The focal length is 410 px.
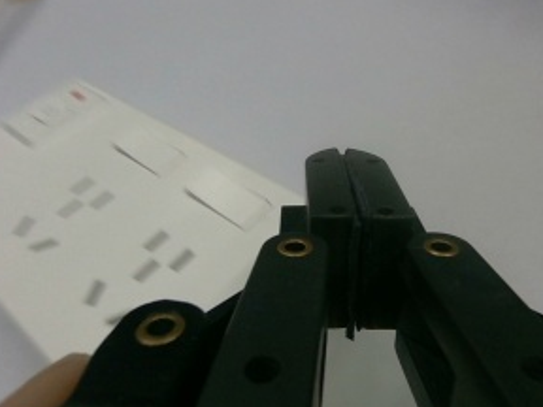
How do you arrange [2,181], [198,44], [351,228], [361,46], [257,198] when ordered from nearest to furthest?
[351,228], [257,198], [2,181], [361,46], [198,44]

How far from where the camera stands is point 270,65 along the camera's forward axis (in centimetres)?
24.4

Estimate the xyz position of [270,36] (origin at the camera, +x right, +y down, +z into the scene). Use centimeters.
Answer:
(0.0, -10.9, 26.7)

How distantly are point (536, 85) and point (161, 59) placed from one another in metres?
0.22

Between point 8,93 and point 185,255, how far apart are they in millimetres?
201

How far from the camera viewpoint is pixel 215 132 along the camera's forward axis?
20.9cm

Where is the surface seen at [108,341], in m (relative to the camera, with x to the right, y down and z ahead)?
(-0.023, 0.020, 0.061)

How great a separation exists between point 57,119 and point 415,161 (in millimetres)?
160

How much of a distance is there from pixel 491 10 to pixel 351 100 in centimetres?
13.5

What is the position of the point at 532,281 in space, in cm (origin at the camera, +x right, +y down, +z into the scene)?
(9.0, 2.7, 13.2)

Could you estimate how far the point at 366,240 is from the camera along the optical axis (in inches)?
3.34

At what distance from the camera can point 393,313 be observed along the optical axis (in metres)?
0.09

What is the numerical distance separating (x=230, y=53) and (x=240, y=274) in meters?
0.18

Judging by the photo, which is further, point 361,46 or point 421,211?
point 361,46

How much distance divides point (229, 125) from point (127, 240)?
0.09 metres

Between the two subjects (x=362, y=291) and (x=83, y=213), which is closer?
(x=362, y=291)

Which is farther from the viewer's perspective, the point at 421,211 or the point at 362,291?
the point at 421,211

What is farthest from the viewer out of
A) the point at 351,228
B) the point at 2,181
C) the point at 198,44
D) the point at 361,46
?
the point at 198,44

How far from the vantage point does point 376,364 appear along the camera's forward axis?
0.12m

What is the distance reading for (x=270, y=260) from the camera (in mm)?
75

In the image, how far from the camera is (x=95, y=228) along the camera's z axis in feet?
0.47

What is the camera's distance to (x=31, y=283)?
13.4 cm

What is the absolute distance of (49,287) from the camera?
13.2 centimetres
